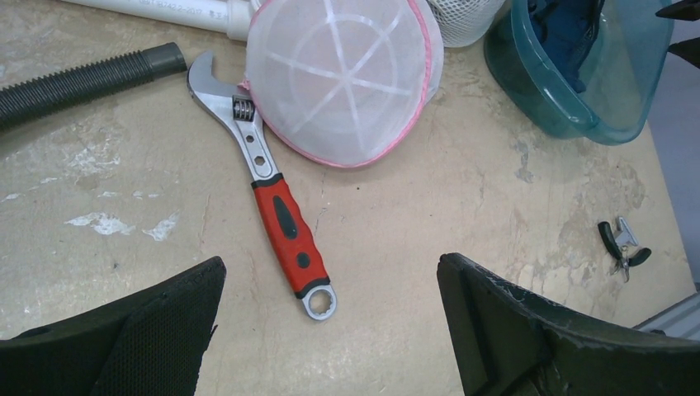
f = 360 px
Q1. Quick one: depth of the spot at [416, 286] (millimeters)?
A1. The spot at [416, 286] sits about 370 mm away.

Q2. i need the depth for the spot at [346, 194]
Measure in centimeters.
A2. It's 35.2 cm away.

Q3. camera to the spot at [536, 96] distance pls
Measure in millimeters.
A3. 442 mm from the camera.

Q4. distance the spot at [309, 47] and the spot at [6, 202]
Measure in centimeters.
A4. About 23.8 cm, straight-line.

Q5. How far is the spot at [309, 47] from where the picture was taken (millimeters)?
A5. About 263 mm.

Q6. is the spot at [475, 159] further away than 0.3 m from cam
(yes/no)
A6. Yes

